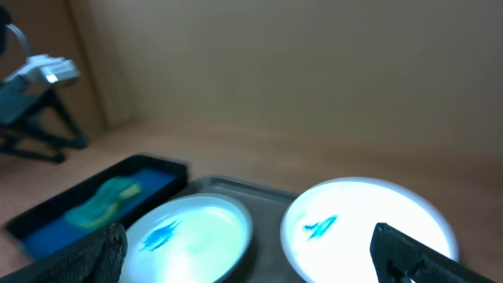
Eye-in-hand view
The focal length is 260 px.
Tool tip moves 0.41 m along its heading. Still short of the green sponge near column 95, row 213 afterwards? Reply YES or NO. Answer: NO
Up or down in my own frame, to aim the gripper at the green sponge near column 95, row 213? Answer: down
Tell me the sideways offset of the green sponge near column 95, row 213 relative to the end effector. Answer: 0.256 m left
